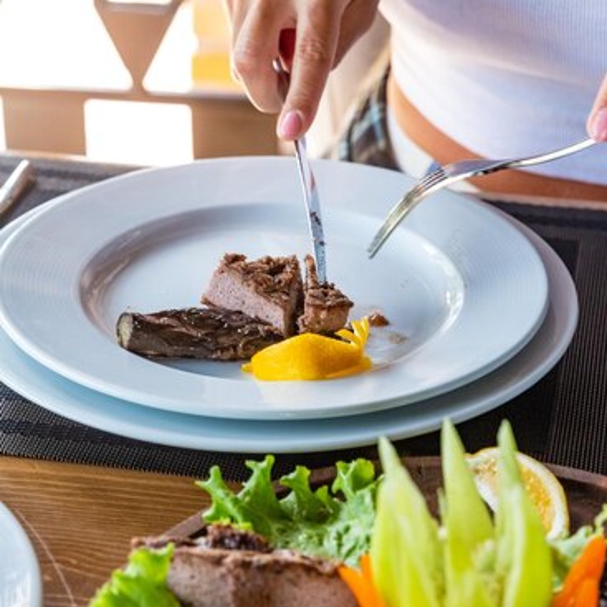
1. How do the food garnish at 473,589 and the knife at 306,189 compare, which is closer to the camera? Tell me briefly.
The closer one is the food garnish.
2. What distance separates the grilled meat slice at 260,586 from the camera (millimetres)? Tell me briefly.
It's 717mm away.
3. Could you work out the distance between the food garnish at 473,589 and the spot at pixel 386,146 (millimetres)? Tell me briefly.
Around 843mm, point to point.
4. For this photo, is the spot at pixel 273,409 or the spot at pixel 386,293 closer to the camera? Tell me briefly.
It's the spot at pixel 273,409.
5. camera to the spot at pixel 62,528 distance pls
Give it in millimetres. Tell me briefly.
The depth is 844mm.
